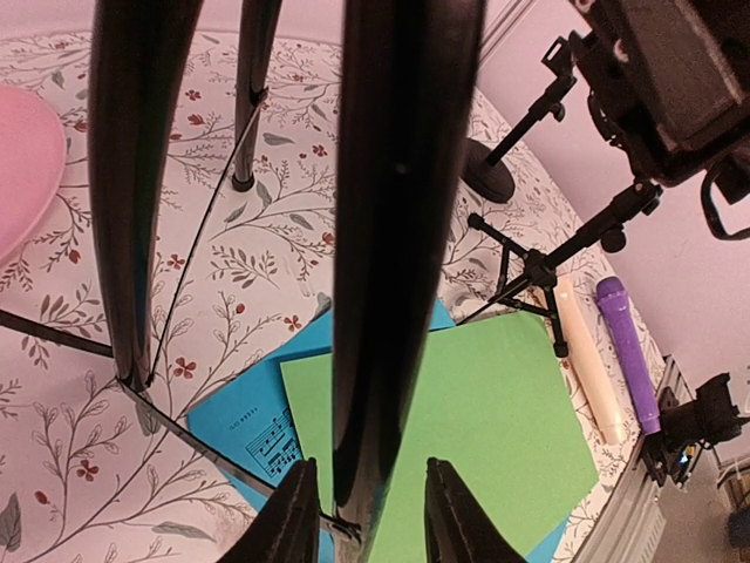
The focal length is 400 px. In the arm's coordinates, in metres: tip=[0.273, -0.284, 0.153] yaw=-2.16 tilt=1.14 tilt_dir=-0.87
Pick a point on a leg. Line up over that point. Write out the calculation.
Leg: at (142, 35)
Going straight down, the gripper lands at: (242, 496)
Offset right in the picture ≈ -0.076 m
Offset up in the picture ≈ 0.043 m
Picture right, in the arm's axes = (cos(yaw), sin(yaw)) = (cos(-2.16), sin(-2.16)) = (-0.556, -0.831)
Picture up, in the arm's axes = (-sin(yaw), cos(yaw)) = (0.831, -0.556)
Move = offset right × picture right + offset up × picture up = -0.076 × (-0.556, -0.831) + 0.043 × (0.831, -0.556) = (0.078, 0.039) m
New position = tip + move = (0.273, -0.284) + (0.078, 0.039) = (0.351, -0.245) m
Distance to move = √(0.078² + 0.039²) = 0.087 m
Already lined up (within 0.02 m)? 0.087 ≥ 0.02, so no
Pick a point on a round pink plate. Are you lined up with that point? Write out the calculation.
Round pink plate: at (29, 181)
Going straight down, the gripper lands at: (242, 496)
Offset right in the picture ≈ -0.202 m
Offset up in the picture ≈ 0.165 m
Picture right, in the arm's axes = (cos(yaw), sin(yaw)) = (cos(-2.16), sin(-2.16)) = (-0.556, -0.831)
Picture up, in the arm's axes = (-sin(yaw), cos(yaw)) = (0.831, -0.556)
Move = offset right × picture right + offset up × picture up = -0.202 × (-0.556, -0.831) + 0.165 × (0.831, -0.556) = (0.249, 0.076) m
New position = tip + move = (0.273, -0.284) + (0.249, 0.076) = (0.522, -0.208) m
Distance to move = √(0.249² + 0.076²) = 0.260 m
Lined up (within 0.02 m)? 0.260 ≥ 0.02, so no
